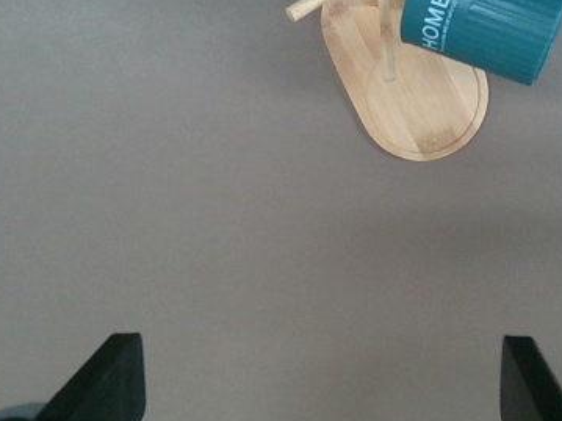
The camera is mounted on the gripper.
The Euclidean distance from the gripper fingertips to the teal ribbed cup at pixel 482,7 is 27.3 cm.
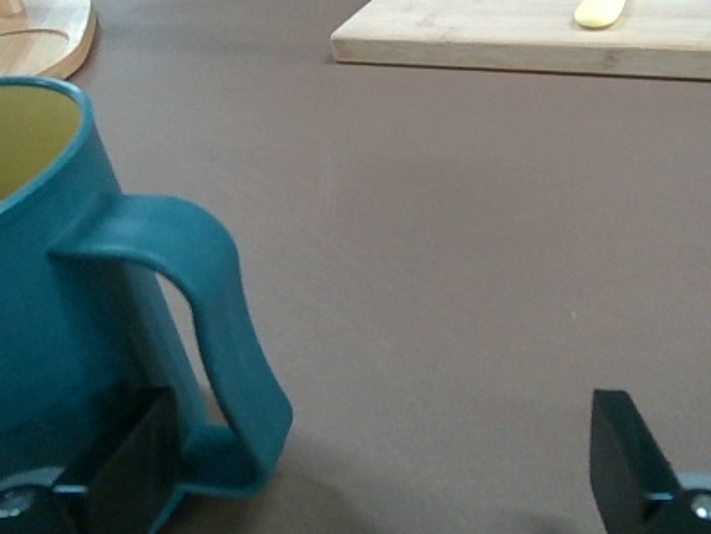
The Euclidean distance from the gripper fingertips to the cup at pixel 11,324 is 8.3 cm.
